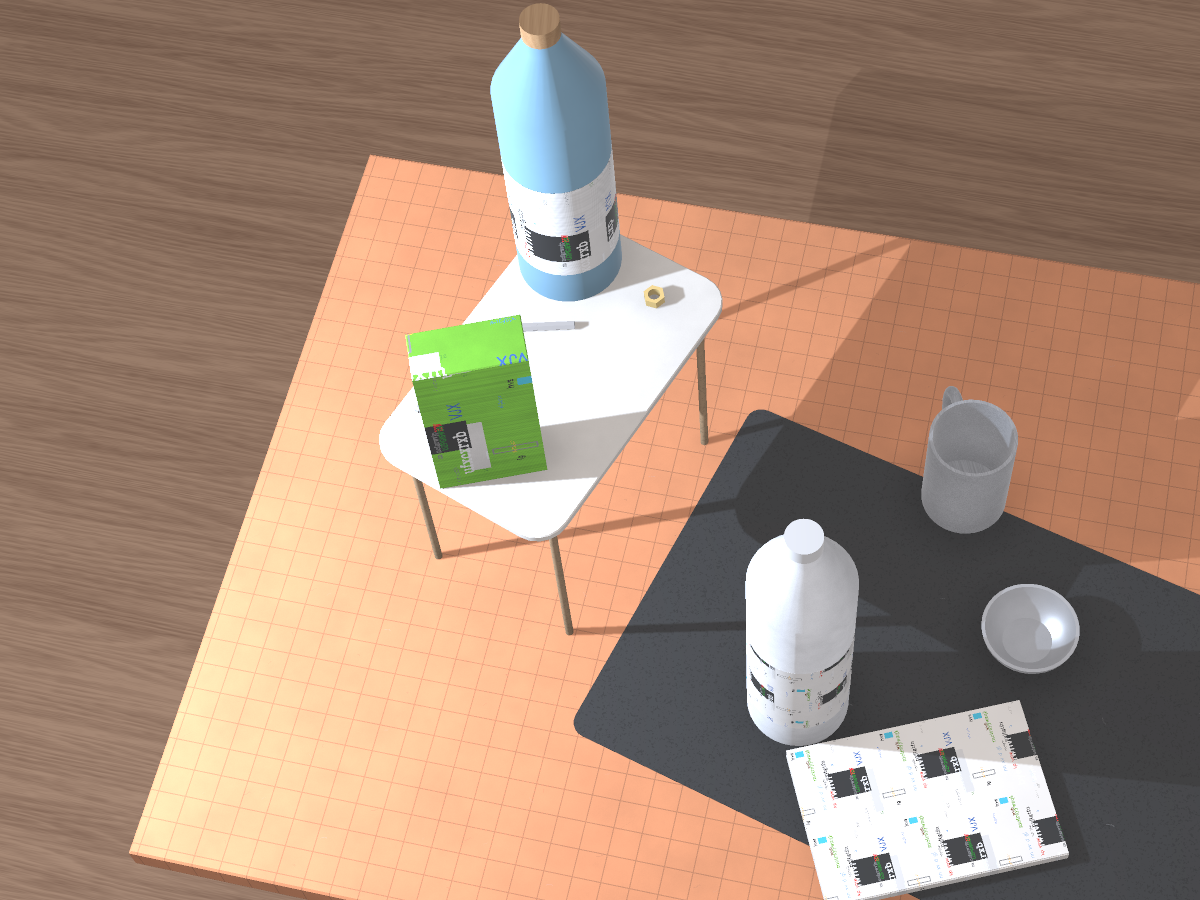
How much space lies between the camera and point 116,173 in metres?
3.294

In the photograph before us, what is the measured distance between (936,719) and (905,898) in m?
0.158

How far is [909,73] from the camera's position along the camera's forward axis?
3.294m

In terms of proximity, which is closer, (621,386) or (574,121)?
(574,121)

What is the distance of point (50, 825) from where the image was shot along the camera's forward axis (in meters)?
2.805

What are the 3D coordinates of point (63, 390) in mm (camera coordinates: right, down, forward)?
(-746, -83, 3117)

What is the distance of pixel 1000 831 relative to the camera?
73.46 inches

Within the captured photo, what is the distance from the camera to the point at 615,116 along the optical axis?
328.9 cm

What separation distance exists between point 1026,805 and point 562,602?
42.6 centimetres

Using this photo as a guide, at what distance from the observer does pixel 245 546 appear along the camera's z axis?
2.053 meters

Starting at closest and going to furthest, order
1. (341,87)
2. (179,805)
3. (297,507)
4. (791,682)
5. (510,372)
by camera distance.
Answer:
(510,372)
(791,682)
(179,805)
(297,507)
(341,87)

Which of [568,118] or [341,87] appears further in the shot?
[341,87]

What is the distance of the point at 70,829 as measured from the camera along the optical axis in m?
2.801

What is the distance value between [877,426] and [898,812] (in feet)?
1.243

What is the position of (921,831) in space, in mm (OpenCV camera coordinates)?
(268, 318, 1870)

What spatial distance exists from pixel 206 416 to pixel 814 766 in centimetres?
141.8

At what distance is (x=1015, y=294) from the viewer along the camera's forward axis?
2134 mm
